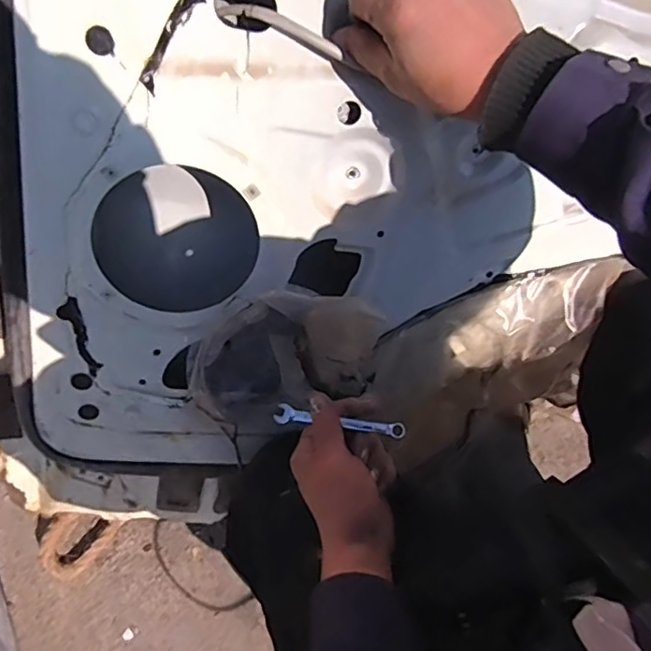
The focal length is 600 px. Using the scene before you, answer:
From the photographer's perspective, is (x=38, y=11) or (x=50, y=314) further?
(x=50, y=314)

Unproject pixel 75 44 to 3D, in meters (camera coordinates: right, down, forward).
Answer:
(-0.178, -0.200, 0.426)

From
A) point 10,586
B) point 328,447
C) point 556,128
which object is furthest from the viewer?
point 10,586

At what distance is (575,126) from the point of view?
36.9cm

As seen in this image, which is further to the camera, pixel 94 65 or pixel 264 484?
pixel 264 484

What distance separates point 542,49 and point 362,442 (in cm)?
33.8

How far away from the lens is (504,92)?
384 mm

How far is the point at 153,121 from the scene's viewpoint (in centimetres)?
46.5

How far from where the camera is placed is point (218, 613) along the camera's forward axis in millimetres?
848

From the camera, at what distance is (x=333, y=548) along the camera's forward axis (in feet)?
1.59

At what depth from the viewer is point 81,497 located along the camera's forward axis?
77.2 cm

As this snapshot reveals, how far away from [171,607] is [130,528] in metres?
0.13

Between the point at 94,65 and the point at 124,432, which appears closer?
the point at 94,65

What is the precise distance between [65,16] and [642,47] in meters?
0.47

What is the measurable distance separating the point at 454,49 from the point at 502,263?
269 millimetres

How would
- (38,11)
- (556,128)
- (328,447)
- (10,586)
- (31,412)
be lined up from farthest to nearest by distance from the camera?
(10,586)
(31,412)
(328,447)
(38,11)
(556,128)

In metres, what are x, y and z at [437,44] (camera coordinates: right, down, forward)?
(0.073, -0.184, 0.391)

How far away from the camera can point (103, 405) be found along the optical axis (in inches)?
24.07

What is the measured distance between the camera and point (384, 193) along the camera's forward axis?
553mm

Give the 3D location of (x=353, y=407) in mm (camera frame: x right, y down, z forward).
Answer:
(25, 74, 541)

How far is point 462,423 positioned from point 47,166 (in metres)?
0.63

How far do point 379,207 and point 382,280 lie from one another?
6.9 cm

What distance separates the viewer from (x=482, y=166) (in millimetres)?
558
